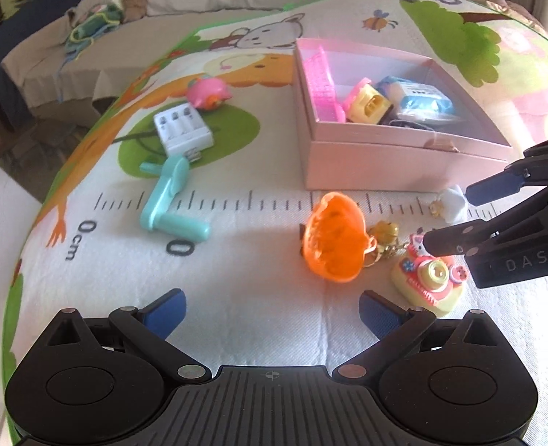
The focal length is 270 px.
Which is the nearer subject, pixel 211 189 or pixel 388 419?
pixel 388 419

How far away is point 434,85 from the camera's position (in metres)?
0.289

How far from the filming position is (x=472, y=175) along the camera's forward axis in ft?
0.665

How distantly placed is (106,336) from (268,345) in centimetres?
10.4

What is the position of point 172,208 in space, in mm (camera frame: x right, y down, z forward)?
(-85, -12, 219)

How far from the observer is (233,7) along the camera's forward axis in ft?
3.065

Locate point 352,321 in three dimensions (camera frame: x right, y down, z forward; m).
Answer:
(0.052, 0.065, 0.166)

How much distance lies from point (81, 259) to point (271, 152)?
20.1cm

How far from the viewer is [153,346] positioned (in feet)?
0.229

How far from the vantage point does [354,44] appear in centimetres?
28.4

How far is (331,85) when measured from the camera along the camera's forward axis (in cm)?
23.5

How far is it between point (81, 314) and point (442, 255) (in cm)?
25.8

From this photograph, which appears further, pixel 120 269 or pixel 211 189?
pixel 211 189

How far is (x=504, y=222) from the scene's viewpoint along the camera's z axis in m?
0.094

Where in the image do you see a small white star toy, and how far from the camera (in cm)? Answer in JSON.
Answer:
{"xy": [450, 202], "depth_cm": 19.2}

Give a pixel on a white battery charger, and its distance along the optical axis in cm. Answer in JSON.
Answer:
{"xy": [181, 133], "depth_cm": 25.5}

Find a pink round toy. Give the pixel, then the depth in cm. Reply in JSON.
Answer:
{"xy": [210, 93], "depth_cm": 27.9}

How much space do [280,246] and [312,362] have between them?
85mm

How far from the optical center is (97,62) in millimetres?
739

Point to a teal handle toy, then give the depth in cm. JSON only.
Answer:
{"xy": [166, 203], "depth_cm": 20.8}

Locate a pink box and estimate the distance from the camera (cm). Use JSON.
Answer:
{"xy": [398, 161], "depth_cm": 19.6}

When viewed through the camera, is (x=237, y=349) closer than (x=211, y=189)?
Yes

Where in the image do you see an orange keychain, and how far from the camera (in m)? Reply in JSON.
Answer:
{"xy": [334, 237], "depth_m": 0.166}
